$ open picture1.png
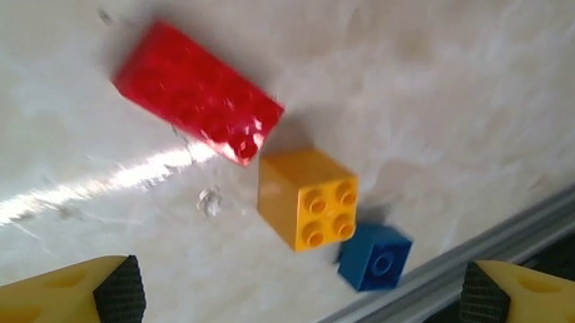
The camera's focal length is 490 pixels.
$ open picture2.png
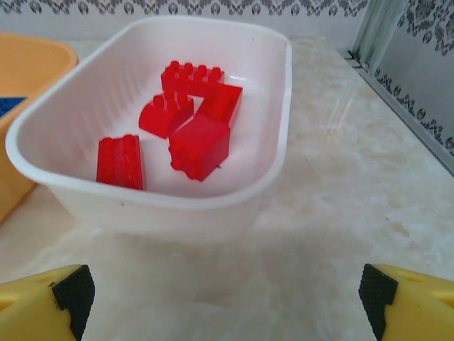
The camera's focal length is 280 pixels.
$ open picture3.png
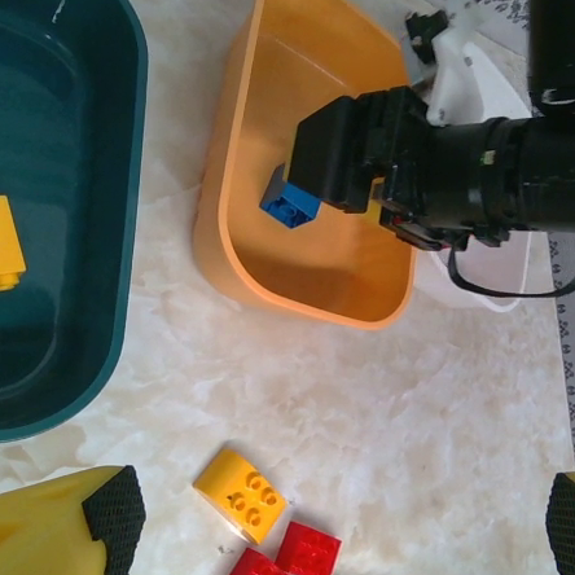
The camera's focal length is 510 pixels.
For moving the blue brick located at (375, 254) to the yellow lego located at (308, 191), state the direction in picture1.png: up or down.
up
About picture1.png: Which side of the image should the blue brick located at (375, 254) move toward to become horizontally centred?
left
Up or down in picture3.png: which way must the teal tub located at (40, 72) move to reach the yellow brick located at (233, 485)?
down
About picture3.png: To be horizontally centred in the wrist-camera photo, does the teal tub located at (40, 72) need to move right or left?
right
